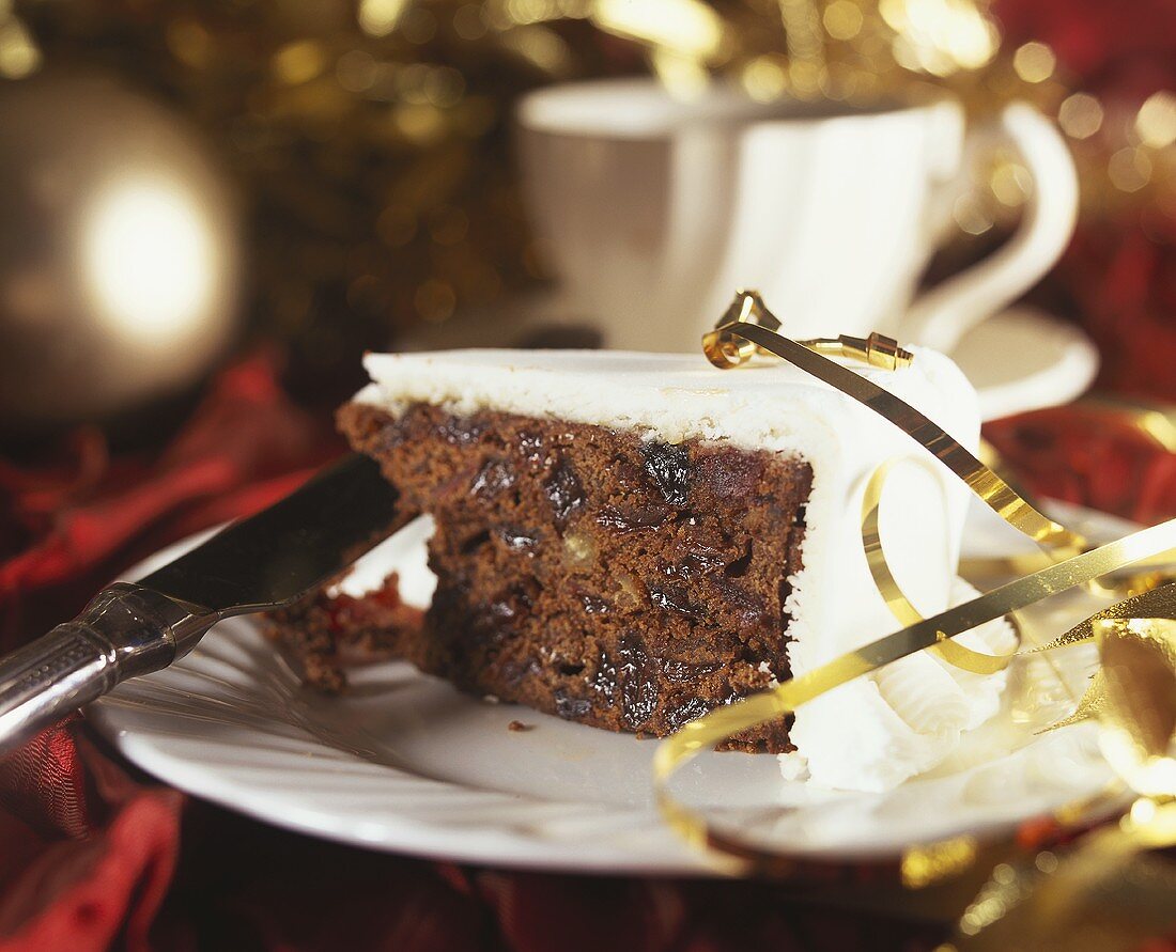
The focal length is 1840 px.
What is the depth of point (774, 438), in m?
0.293
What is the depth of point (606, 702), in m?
0.319
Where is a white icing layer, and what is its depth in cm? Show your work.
Location: (832, 509)
Opposite edges: (375, 354), (996, 683)
Size in the image = sqrt((996 - 375)^2 + (683 - 354)^2) = 703 px
Real size: about 11.3 cm
Distance = focal length * real size / size in the image = 1840 * 11.3 / 703 = 29.6 cm
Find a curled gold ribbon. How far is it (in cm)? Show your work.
Location: (894, 415)
Opposite edges: (728, 313), (1081, 545)
Size in the image = sqrt((1081 - 728)^2 + (545 - 313)^2) = 422 px
Real size: about 6.7 cm
Distance = focal length * real size / size in the image = 1840 * 6.7 / 422 = 29.2 cm
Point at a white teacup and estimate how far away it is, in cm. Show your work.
Location: (772, 211)
Opposite edges: (527, 197), (1072, 224)
Size in the image = sqrt((1072 - 527)^2 + (224 - 197)^2) = 546 px
Real size: about 12.7 cm
Distance = focal length * real size / size in the image = 1840 * 12.7 / 546 = 42.8 cm
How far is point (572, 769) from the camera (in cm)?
29.7
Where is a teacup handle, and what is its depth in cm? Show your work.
Location: (1018, 250)
Opposite edges: (942, 349), (1062, 140)
Size in the image = sqrt((1062 - 942)^2 + (349 - 140)^2) = 241 px
Real size: about 5.6 cm
Distance = focal length * real size / size in the image = 1840 * 5.6 / 241 = 42.8 cm
